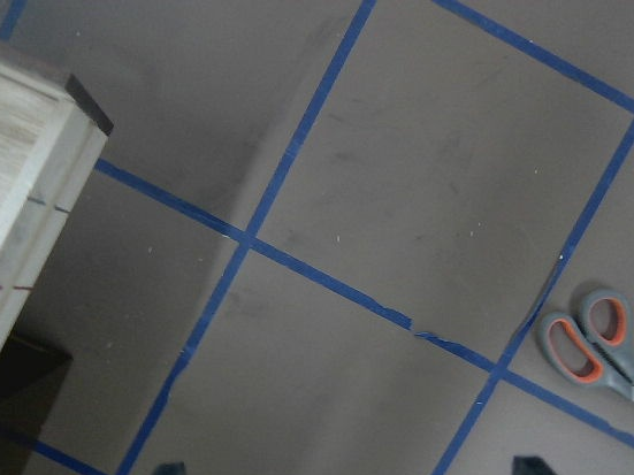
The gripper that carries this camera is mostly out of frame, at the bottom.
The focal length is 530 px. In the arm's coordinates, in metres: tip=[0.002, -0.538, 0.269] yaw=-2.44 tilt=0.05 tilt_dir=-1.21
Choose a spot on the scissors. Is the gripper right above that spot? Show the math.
Scissors: at (611, 367)
Spot straight below the gripper: (318, 329)
Gap right in the image: about 0.240 m
Gap up in the image: about -0.037 m
Image right, in the arm's axes = (cos(yaw), sin(yaw)) = (cos(-2.44), sin(-2.44)) = (-0.764, -0.645)
Image up, in the arm's axes = (-sin(yaw), cos(yaw)) = (0.645, -0.764)
Move = gap right * image right + gap up * image up = 0.240 * (-0.764, -0.645) + (-0.037) * (0.645, -0.764) = (-0.207, -0.127) m
Target = tip + move = (0.002, -0.538) + (-0.207, -0.127) = (-0.205, -0.665) m
Length of the move = sqrt((-0.207)^2 + (-0.127)^2) = 0.243 m
Lined up (within 0.02 m)? 0.243 >= 0.02, so no
